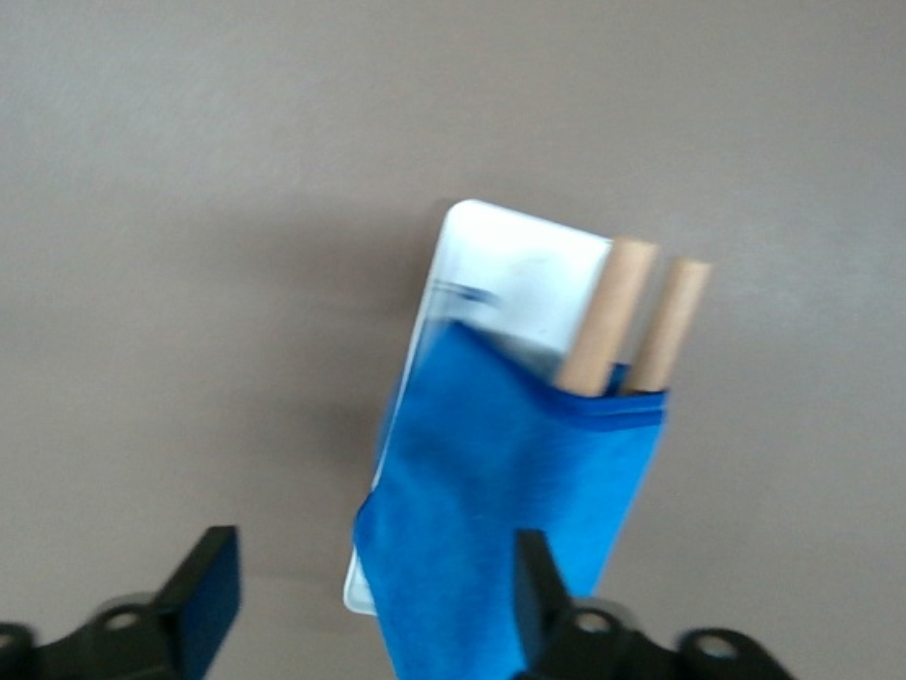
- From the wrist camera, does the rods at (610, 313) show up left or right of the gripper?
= right
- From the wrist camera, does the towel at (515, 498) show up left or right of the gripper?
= right
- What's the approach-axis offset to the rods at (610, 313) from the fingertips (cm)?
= 5.3
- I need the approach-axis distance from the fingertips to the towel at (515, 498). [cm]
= 6.6
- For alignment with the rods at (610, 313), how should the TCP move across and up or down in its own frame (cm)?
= right 7.6 / up 6.7
